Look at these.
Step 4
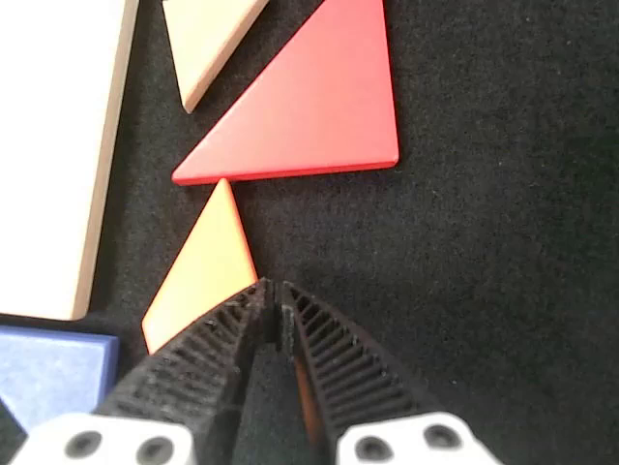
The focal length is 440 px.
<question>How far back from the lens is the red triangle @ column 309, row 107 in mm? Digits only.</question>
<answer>127</answer>
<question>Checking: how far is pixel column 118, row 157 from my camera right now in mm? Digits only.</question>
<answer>135</answer>
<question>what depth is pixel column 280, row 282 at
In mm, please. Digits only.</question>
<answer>131</answer>
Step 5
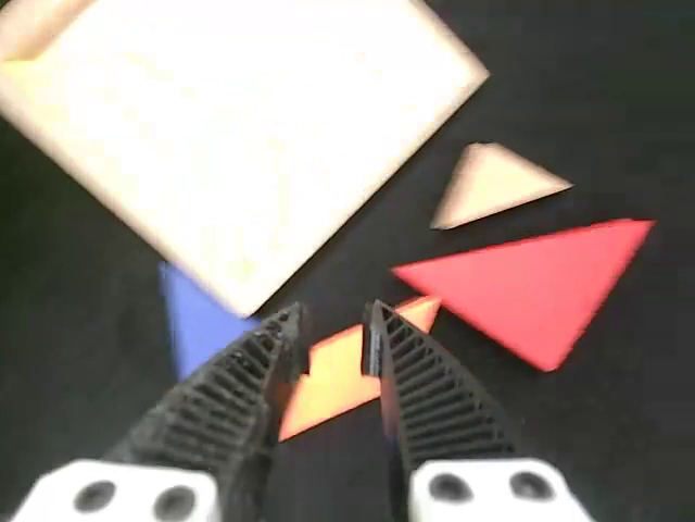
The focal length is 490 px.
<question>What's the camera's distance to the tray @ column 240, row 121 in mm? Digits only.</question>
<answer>170</answer>
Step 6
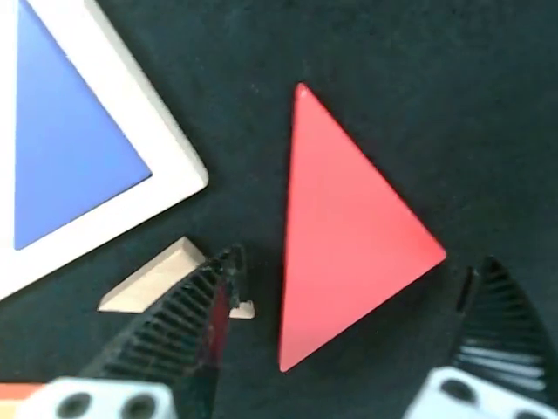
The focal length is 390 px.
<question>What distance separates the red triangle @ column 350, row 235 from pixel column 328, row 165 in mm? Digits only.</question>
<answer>25</answer>
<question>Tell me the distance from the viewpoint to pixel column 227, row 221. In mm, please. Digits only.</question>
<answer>124</answer>
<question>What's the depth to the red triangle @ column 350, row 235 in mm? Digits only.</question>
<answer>127</answer>
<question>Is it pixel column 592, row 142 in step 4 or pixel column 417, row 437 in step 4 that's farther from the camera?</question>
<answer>pixel column 592, row 142 in step 4</answer>
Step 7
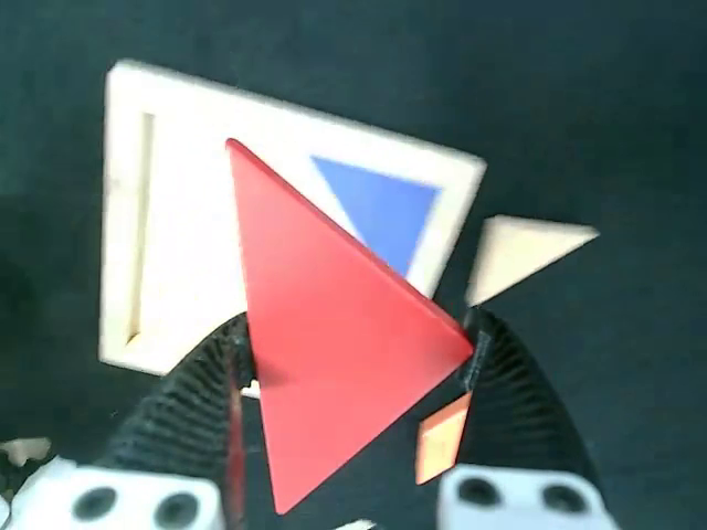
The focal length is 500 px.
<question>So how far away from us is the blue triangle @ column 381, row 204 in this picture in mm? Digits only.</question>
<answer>179</answer>
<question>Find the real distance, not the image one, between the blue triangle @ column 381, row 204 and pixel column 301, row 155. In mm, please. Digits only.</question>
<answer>33</answer>
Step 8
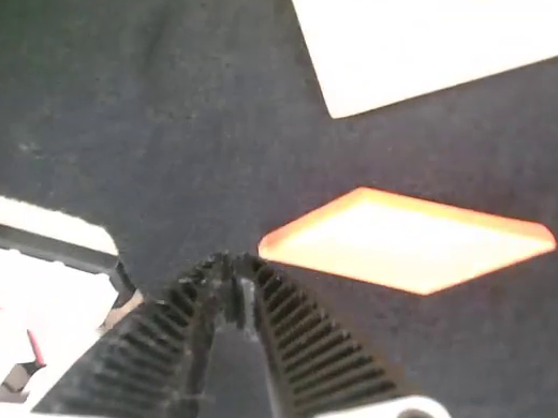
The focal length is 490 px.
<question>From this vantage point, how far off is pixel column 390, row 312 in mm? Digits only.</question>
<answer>152</answer>
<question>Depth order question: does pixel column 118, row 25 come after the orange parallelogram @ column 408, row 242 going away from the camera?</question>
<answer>no</answer>
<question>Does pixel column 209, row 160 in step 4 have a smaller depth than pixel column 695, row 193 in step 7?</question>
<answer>yes</answer>
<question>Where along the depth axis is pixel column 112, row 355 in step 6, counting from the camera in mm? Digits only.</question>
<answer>84</answer>
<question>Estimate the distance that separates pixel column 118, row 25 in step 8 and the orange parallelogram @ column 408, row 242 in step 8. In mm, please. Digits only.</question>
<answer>92</answer>
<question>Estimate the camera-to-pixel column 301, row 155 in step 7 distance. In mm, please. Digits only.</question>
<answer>173</answer>
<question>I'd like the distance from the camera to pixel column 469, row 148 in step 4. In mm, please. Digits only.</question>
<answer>136</answer>
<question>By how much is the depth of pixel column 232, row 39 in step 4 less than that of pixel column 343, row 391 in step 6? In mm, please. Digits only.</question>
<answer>27</answer>
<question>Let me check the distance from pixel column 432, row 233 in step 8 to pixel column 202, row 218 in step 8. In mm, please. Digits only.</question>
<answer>64</answer>
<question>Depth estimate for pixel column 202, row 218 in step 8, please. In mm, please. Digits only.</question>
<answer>139</answer>
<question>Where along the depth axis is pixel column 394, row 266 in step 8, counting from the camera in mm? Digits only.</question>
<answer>139</answer>
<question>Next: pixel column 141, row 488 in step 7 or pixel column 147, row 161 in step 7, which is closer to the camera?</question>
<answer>pixel column 141, row 488 in step 7</answer>
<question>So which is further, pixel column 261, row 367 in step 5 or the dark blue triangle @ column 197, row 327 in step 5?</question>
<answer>dark blue triangle @ column 197, row 327 in step 5</answer>
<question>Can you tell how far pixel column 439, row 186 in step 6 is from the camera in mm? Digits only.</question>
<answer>125</answer>
